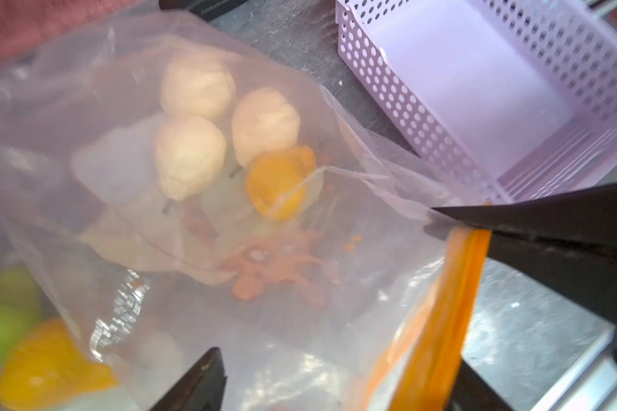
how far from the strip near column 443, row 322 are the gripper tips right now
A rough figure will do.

4 cm

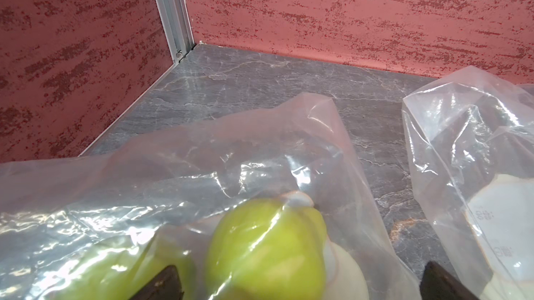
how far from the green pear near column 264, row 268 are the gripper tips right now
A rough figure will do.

4 cm

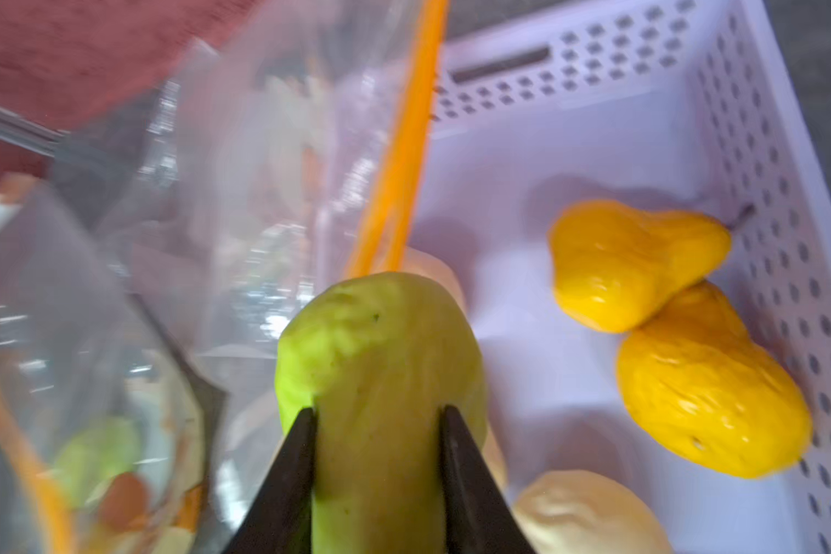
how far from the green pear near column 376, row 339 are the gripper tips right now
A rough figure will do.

2 cm

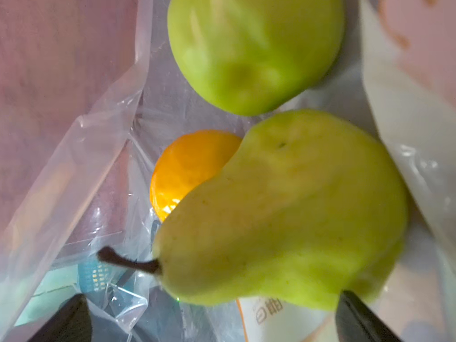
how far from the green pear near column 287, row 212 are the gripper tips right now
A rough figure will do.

4 cm

